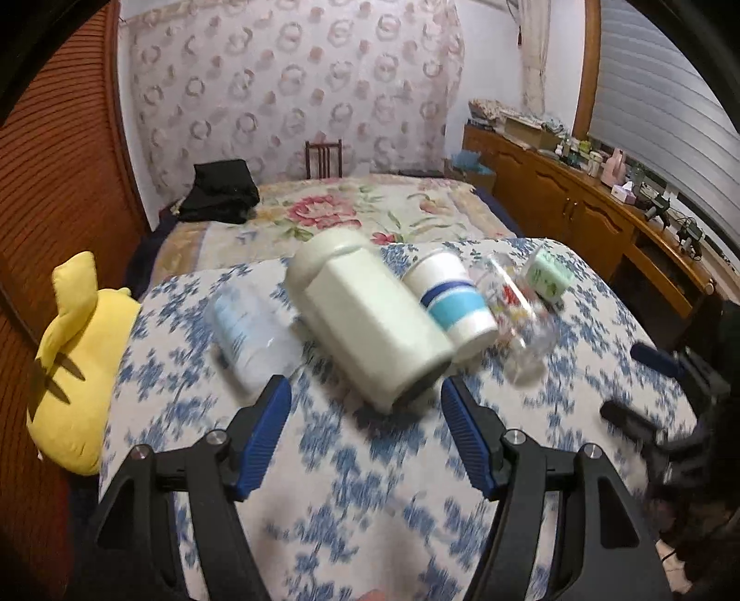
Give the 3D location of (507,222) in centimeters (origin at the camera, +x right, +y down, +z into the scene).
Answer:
(58.1, -35.5, 105.6)

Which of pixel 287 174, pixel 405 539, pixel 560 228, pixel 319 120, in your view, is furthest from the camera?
pixel 287 174

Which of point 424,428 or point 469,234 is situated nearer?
point 424,428

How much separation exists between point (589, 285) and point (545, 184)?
128.4 cm

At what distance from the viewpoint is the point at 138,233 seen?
82.9cm

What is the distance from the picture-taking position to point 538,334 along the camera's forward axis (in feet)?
0.703

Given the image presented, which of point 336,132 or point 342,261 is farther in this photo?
point 336,132

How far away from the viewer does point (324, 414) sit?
0.204 meters

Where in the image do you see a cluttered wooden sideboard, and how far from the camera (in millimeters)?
(578,208), 1071 millimeters

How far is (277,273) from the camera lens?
321 millimetres

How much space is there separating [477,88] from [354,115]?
3.214 feet

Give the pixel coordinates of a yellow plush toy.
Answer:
(79, 361)

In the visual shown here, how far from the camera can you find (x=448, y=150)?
6.210 feet

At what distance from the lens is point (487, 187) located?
5.409ft

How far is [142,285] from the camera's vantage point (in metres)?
0.610

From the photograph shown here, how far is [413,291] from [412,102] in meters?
1.928

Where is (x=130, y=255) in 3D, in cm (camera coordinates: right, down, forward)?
(-88.6, -19.3, 76.7)

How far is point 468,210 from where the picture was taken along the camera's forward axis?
1.074 metres

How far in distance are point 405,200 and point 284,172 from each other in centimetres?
108.3
